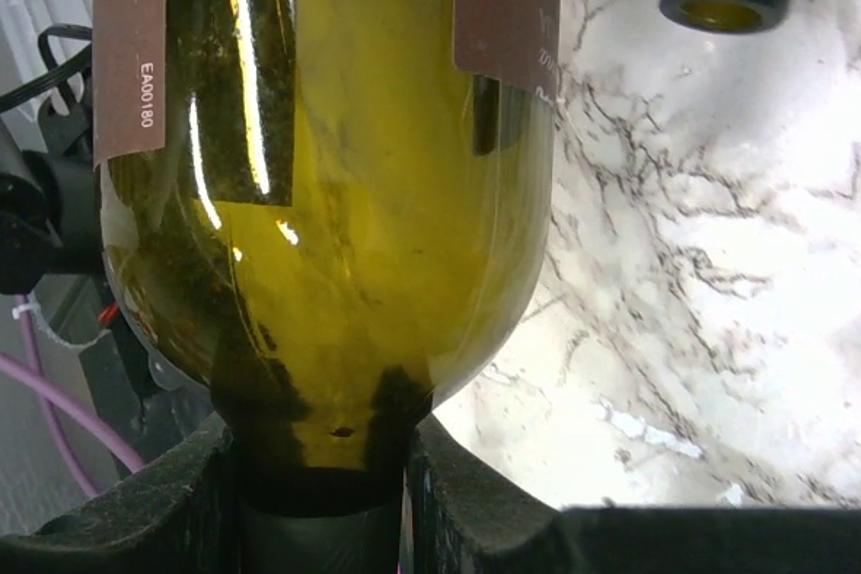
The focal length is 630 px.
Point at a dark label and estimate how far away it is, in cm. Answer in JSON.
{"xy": [121, 95], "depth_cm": 8.4}
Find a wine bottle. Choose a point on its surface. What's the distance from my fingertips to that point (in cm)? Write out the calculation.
Where the fingertips would meet: pixel (332, 402), depth ≈ 14.9 cm
Wine bottle: pixel (322, 229), depth ≈ 7.9 cm
Forward = object depth - fingertip depth = 7.9 - 14.9 = -7.0 cm
Right of the fingertips ≈ 0.1 cm
Down from the fingertips ≈ -3.0 cm
Straight-line distance = sqrt(forward^2 + right^2 + down^2) = sqrt((-7.0)^2 + 0.1^2 + (-3.0)^2) = 7.6 cm
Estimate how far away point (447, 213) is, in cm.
8.1
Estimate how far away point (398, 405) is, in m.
0.092
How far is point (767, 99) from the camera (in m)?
0.214
